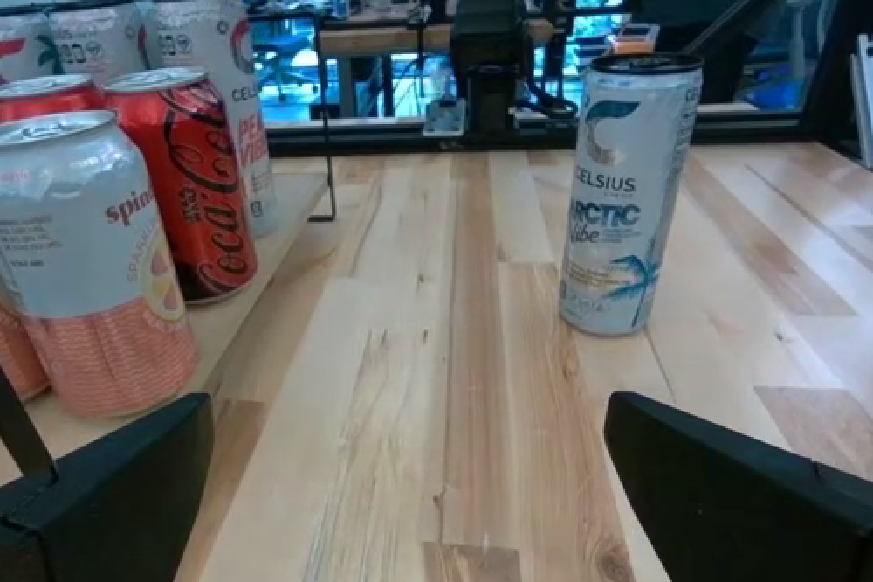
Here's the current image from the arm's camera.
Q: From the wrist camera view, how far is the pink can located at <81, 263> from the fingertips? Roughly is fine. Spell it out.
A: seventeen centimetres
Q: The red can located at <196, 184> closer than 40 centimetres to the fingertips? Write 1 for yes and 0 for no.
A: 1
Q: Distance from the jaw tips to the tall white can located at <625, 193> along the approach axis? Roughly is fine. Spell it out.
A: twenty-two centimetres
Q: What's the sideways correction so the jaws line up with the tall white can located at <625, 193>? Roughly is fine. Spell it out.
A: fourteen centimetres right
